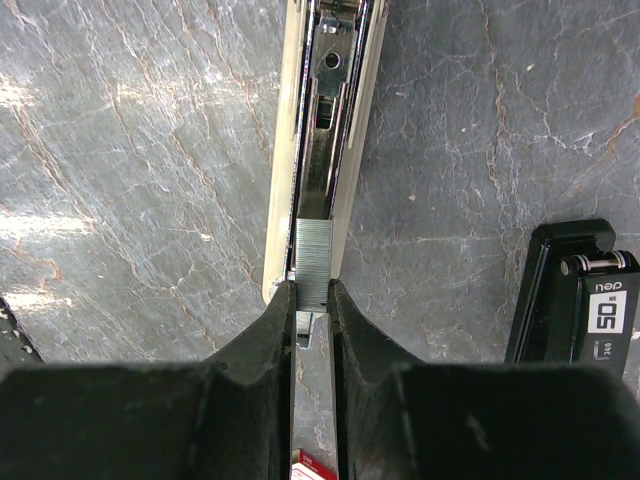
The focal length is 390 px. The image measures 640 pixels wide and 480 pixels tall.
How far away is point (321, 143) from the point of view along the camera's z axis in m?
0.128

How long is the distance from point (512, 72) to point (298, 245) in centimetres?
9.7

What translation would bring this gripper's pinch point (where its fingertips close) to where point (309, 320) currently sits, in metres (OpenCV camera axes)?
(-0.001, 0.015, 0.011)

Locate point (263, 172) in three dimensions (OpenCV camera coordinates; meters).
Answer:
(-0.023, -0.029, 0.164)

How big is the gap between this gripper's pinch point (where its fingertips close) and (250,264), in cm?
5.5

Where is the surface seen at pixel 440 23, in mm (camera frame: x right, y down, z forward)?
(41, -72, 129)

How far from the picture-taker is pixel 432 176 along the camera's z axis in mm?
162

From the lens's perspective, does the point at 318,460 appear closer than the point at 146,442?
No

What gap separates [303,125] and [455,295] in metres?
0.124

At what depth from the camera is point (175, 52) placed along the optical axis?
0.138m

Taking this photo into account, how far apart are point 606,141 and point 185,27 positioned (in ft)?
0.531

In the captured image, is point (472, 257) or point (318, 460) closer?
point (472, 257)

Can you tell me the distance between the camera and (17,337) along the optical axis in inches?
9.27

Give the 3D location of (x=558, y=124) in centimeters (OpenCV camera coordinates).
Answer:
(9.1, -4.4, 14.7)

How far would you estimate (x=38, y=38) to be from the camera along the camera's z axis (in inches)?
5.42

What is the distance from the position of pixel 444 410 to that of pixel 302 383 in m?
0.233

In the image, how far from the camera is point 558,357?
0.172 meters

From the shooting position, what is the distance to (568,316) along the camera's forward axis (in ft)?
0.527

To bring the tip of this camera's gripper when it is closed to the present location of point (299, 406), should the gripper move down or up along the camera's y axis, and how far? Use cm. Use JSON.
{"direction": "down", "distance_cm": 9.5}

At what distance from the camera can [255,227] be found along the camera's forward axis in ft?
0.593

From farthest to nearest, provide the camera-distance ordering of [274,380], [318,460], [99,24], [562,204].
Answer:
1. [318,460]
2. [562,204]
3. [99,24]
4. [274,380]

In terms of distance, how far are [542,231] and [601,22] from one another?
0.081 m

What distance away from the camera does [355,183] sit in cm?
15.8

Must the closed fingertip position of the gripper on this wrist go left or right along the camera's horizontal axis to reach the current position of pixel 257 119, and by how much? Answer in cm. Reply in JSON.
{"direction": "left", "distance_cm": 2.1}

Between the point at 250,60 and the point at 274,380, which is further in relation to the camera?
the point at 250,60

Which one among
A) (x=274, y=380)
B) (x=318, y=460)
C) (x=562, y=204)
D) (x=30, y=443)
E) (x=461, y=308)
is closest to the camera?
(x=30, y=443)

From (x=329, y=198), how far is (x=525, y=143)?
8.2 centimetres
